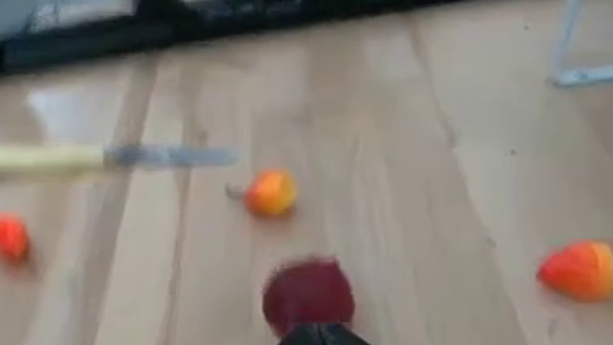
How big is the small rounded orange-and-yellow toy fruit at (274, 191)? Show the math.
Physical size ≈ 3.5 cm
Opposite edges: (246, 207), (294, 181)
Apparent size = sqrt((294 - 246)^2 + (207 - 181)^2) = 55 px
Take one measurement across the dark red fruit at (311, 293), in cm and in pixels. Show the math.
Physical size ≈ 4.4 cm
Opposite edges: (263, 304), (349, 286)
Apparent size = sqrt((349 - 263)^2 + (304 - 286)^2) = 88 px
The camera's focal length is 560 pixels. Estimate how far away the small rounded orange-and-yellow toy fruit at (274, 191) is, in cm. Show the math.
Distance from the camera = focal length * physical size / apparent size = 560 * 3.5 / 55 = 35.6 cm
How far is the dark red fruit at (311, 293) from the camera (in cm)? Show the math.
Distance from the camera = focal length * physical size / apparent size = 560 * 4.4 / 88 = 28.0 cm
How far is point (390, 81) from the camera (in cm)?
45.6
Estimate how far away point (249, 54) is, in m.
0.526
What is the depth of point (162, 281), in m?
0.351
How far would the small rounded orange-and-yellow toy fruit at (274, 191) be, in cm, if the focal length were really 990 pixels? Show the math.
Distance from the camera = focal length * physical size / apparent size = 990 * 3.5 / 55 = 63.0 cm
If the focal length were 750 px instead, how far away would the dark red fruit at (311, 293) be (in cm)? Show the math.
Distance from the camera = focal length * physical size / apparent size = 750 * 4.4 / 88 = 37.5 cm
